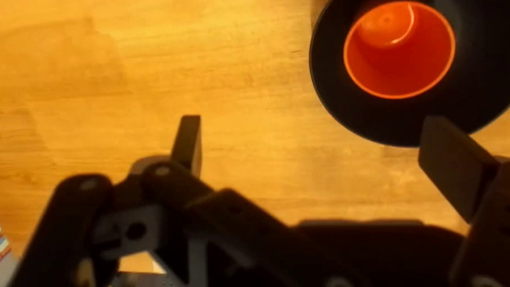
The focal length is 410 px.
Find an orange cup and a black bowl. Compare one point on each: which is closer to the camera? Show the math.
Orange cup: at (400, 63), depth ≈ 38.2 cm
Black bowl: at (498, 29), depth ≈ 34.6 cm
Compare the depths: 34.6 < 38.2
Closer to the camera: black bowl
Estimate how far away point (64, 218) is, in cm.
9.4
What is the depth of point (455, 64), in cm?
39.0
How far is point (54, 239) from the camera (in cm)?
8.8
